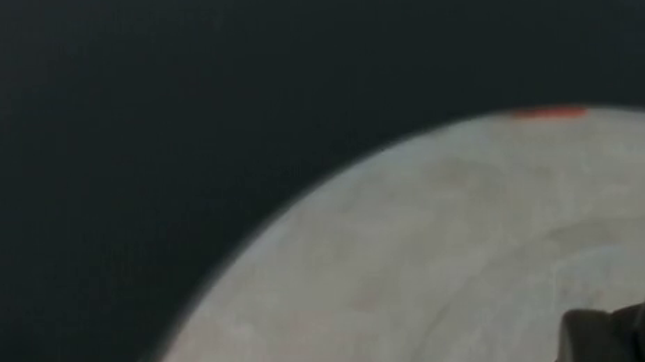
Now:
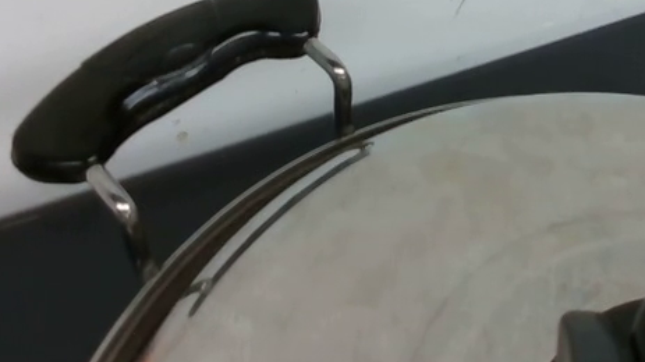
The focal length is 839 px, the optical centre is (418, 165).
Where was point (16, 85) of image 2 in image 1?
out of view
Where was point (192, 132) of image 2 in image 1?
out of view
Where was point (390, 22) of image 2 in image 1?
out of view
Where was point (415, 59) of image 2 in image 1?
out of view
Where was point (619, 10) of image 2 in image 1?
out of view
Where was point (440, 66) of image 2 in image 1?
out of view
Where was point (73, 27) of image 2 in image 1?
out of view
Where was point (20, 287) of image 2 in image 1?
out of view
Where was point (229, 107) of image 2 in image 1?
out of view
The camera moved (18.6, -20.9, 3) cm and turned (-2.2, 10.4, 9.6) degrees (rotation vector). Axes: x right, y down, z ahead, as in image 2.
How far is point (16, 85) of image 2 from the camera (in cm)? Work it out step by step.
Match in image 1: out of view, so can't triangulate
Depth by eye ~ 35.6 cm
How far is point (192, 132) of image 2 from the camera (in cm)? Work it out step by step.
Match in image 1: out of view, so can't triangulate
Depth by eye ~ 42.2 cm
